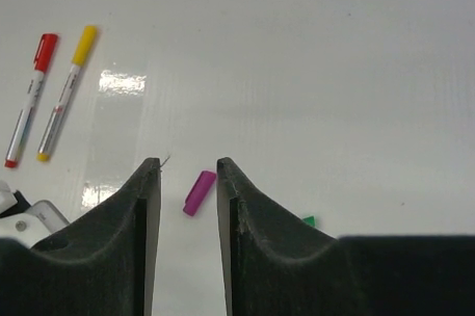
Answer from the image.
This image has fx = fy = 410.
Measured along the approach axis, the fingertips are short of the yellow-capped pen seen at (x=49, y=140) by 15.3 centimeters.
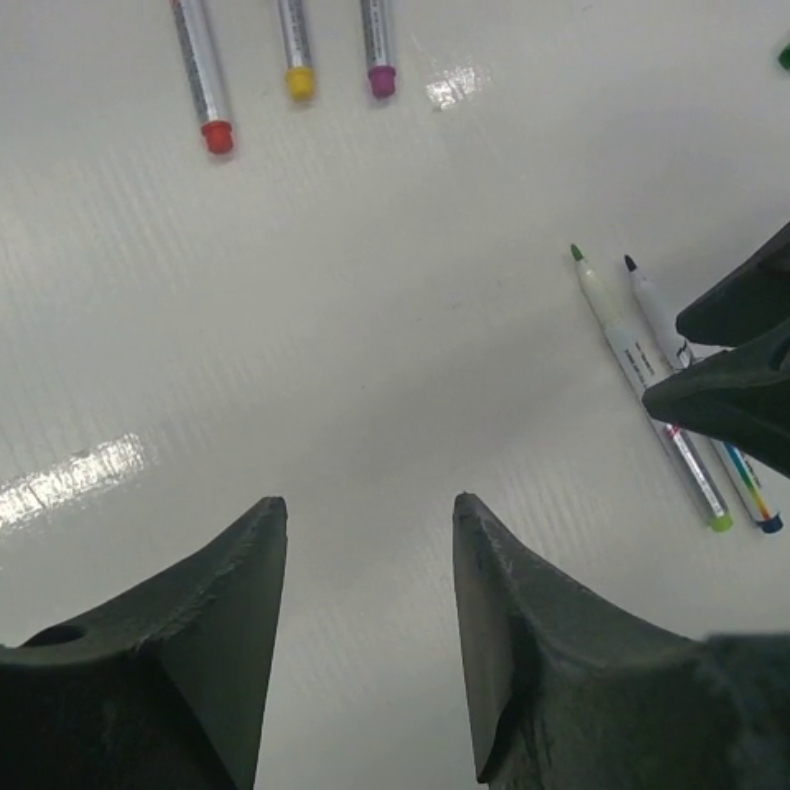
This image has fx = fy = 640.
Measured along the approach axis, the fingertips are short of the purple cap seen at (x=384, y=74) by 16.4 centimeters.
